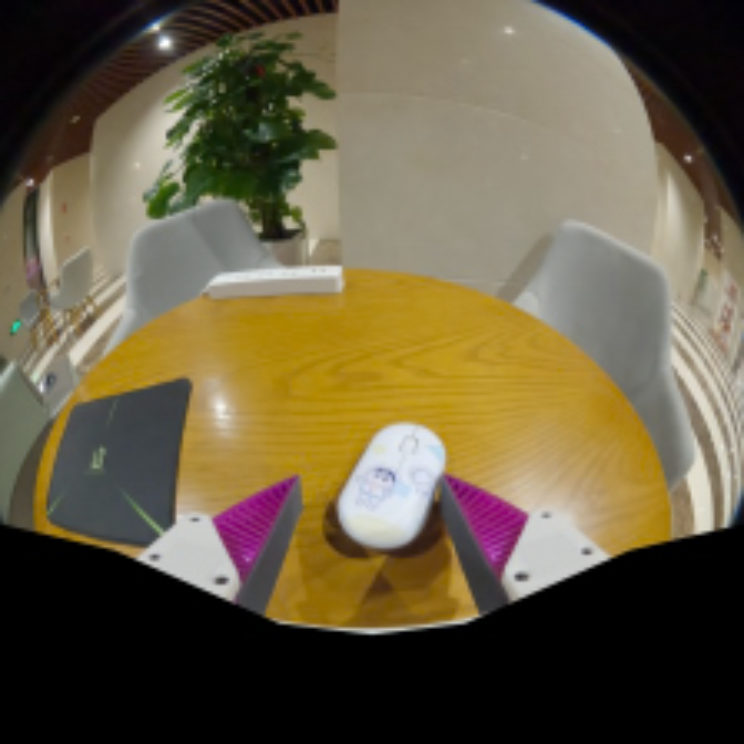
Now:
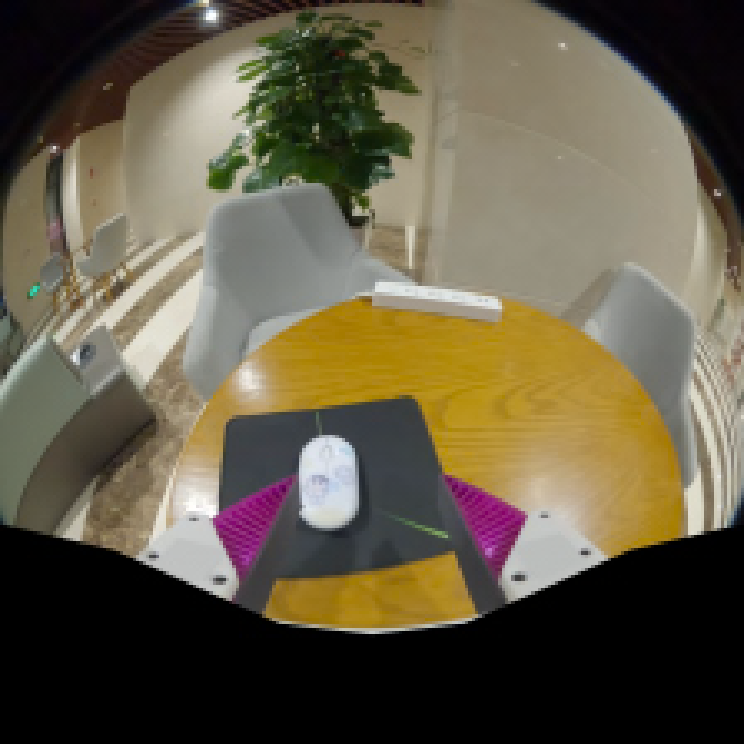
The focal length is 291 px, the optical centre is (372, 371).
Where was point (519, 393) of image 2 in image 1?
[321, 365]
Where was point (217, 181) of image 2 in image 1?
[154, 210]
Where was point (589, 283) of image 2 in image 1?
[524, 254]
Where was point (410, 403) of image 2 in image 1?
[182, 384]
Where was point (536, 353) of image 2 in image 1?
[377, 318]
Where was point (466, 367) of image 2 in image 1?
[265, 342]
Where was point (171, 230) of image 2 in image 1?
hidden
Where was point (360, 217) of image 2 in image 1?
[292, 230]
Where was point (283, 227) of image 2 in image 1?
[194, 245]
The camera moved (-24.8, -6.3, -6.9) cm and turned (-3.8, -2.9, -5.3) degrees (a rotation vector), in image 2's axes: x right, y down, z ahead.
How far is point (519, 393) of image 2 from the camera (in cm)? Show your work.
Same point in image 1: (321, 365)
Lens distortion: too large to triangulate
Estimated depth ≈ 37.9 cm
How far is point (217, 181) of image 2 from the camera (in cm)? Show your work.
Same point in image 1: (154, 210)
Lens distortion: too large to triangulate
Estimated depth ≈ 112.6 cm
